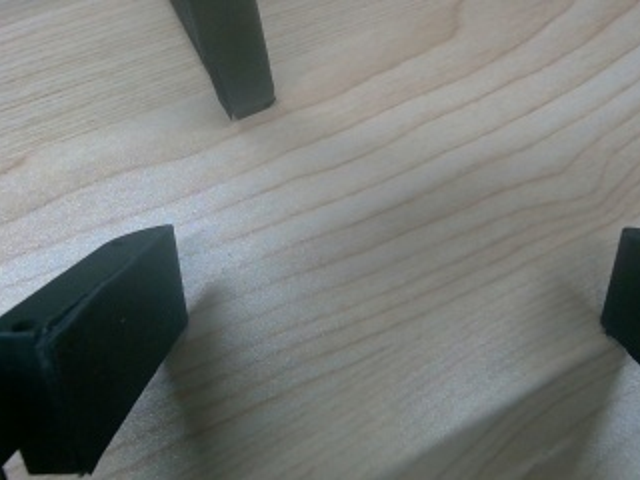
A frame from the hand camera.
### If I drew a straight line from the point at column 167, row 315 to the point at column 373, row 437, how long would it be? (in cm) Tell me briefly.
approx 6.5 cm

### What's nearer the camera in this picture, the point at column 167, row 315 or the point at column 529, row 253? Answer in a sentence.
It's the point at column 167, row 315.

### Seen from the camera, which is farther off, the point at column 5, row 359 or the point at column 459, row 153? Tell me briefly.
The point at column 459, row 153.

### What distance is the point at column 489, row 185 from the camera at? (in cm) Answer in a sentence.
I'd estimate 14.1 cm.

